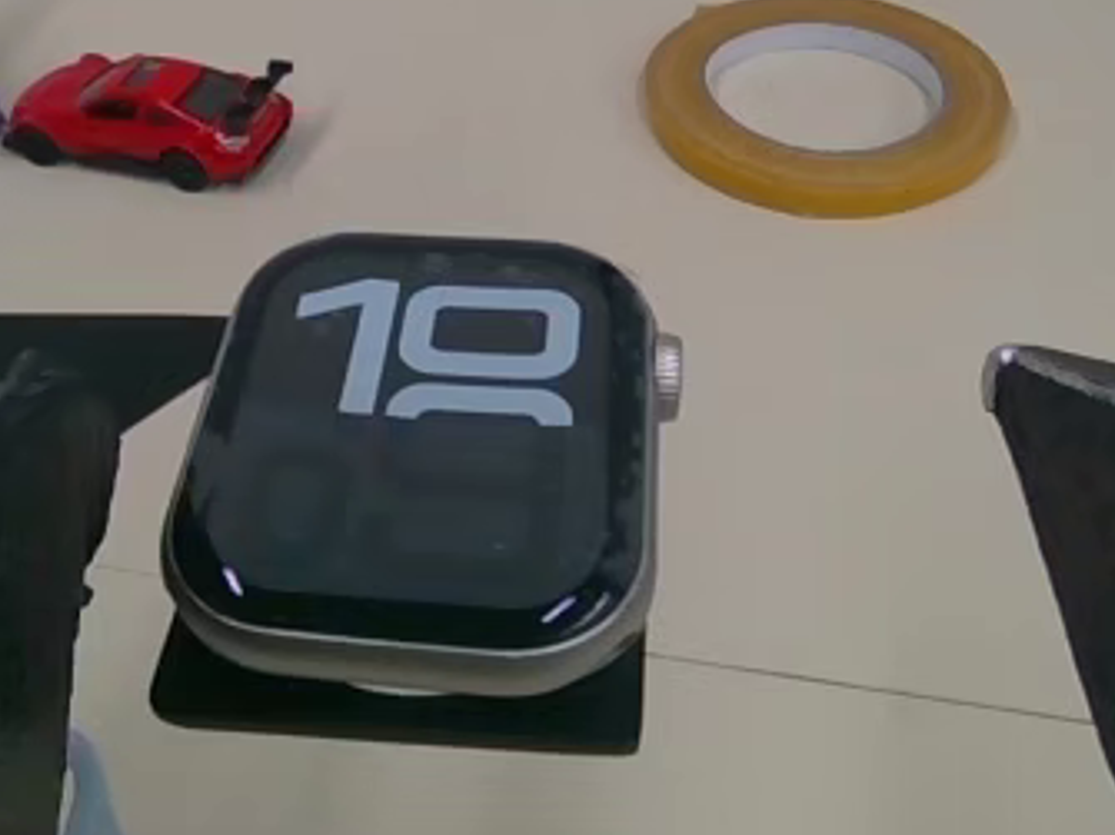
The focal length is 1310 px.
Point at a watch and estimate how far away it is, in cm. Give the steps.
Position in the image: (417, 490)
Edge pixels: (198, 430), (653, 490)
Span in the image = √((653 − 198)² + (490 − 430)²) = 459 px
Physical span ≈ 3.6 cm
Distance = focal length × physical span ÷ span in the image = 1310 × 3.6 ÷ 459 = 10.3 cm
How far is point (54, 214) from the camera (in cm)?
43.1
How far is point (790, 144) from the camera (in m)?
0.393
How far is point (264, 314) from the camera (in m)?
0.112
